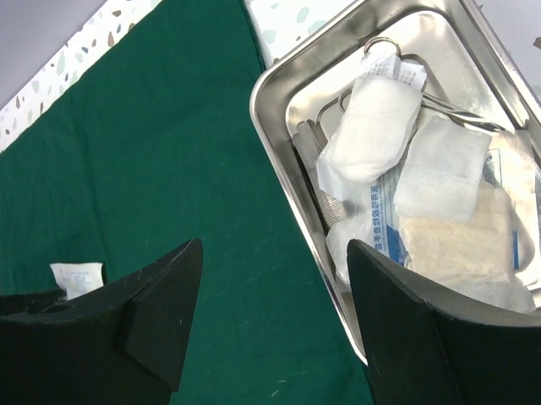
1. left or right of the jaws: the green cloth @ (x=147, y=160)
Left, judging by the image.
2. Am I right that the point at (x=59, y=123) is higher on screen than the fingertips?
Yes.
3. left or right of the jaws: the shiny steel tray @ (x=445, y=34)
Right, judging by the image.
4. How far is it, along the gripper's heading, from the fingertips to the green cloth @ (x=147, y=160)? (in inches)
Approx. 7.9in.
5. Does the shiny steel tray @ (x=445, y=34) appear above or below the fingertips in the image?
In the image, the shiny steel tray @ (x=445, y=34) is above the fingertips.
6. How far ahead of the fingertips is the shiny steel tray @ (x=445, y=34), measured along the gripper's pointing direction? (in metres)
Approx. 0.161m.
